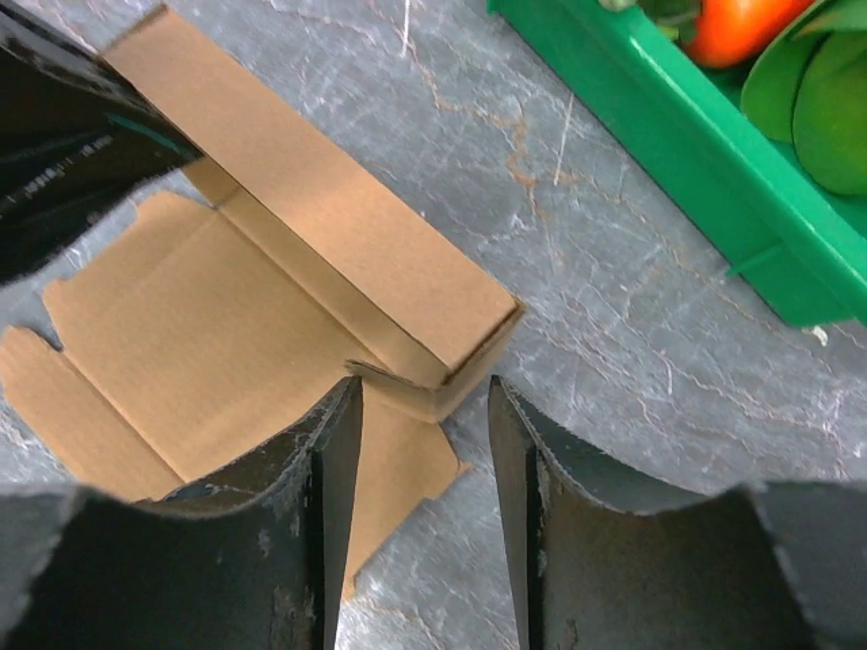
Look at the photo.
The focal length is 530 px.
Q: If the camera pans left, will the cardboard box at (214, 321) drift toward the middle of the frame?
A: Yes.
Q: To centre the cardboard box at (214, 321) in the next shot, should the wrist yaw right or left?
A: Left.
Q: Swinging the camera left or right would put the green vegetable crate at (787, 236) farther from the centre of view. Which is it?
A: Left.
